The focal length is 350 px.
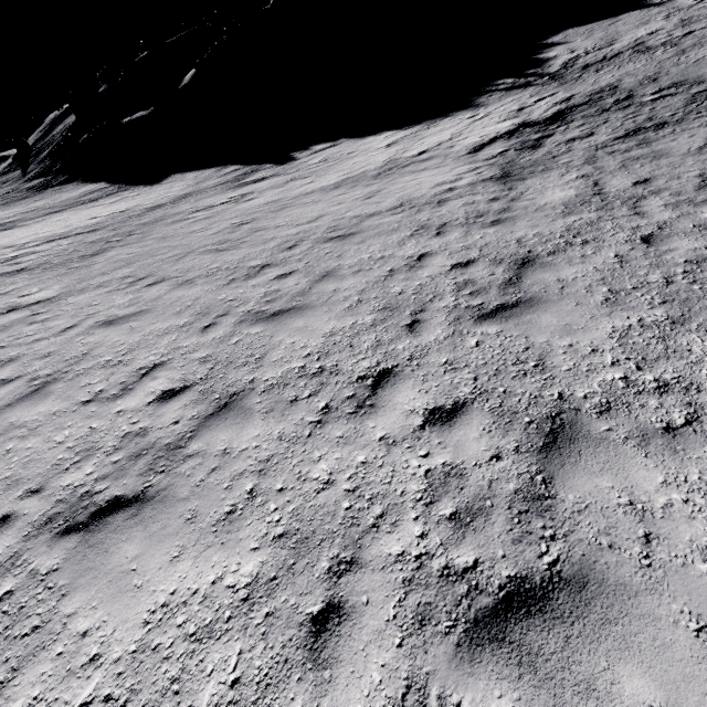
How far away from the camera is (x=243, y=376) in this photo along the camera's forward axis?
551 centimetres

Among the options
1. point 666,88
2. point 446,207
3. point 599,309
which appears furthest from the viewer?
point 666,88

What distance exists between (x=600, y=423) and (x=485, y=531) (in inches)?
69.5

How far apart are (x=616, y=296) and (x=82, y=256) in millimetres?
17889

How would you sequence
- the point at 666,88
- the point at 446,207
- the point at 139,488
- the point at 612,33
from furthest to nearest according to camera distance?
the point at 612,33
the point at 666,88
the point at 446,207
the point at 139,488

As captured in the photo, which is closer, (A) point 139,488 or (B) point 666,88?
(A) point 139,488

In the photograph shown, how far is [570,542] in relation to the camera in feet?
9.20

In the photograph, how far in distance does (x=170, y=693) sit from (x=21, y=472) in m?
3.90

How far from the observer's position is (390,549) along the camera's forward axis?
9.84ft

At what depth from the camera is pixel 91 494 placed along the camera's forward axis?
414 cm

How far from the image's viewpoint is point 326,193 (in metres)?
15.1

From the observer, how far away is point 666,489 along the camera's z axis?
3.02 metres

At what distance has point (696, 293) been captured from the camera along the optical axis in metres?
5.05

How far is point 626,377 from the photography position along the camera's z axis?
13.4 feet

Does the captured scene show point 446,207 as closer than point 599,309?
No

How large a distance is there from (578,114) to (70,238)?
82.3 ft

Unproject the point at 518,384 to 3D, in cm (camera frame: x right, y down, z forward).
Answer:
(200, 38, 428)

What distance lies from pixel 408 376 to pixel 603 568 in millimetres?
2747

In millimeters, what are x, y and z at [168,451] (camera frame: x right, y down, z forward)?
(-2345, 1239, 4480)

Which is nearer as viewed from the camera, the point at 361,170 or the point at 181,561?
the point at 181,561

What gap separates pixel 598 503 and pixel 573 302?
344cm

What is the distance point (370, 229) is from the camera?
33.2 ft

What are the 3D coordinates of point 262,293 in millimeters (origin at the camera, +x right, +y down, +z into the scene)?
(-2056, -1359, 7977)
